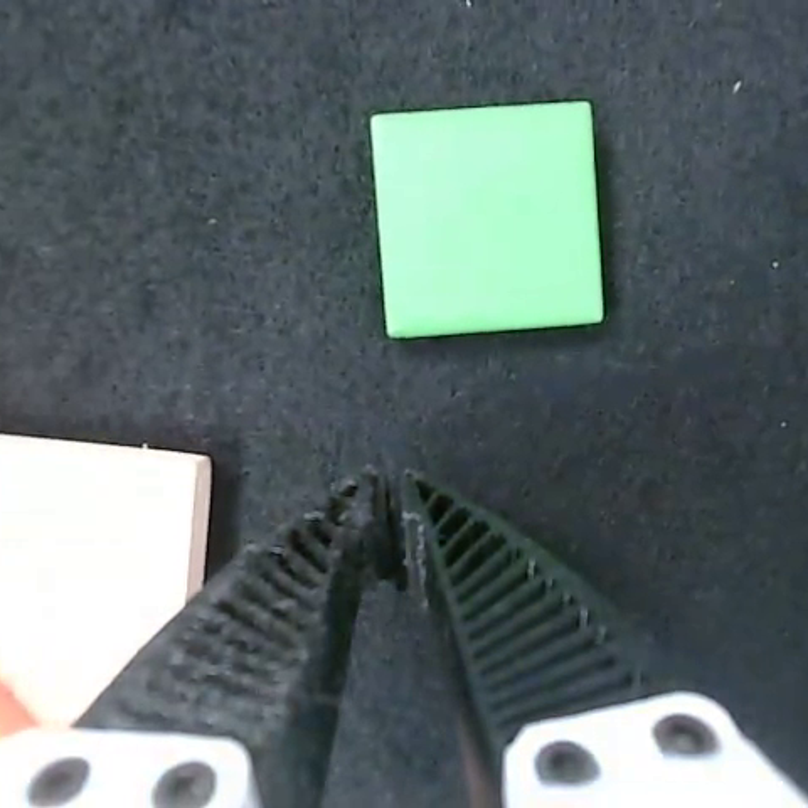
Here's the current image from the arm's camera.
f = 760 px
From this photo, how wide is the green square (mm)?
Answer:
The width across the green square works out to 36 millimeters.
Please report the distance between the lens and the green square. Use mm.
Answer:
The z-distance from the camera to the green square is 125 millimeters.
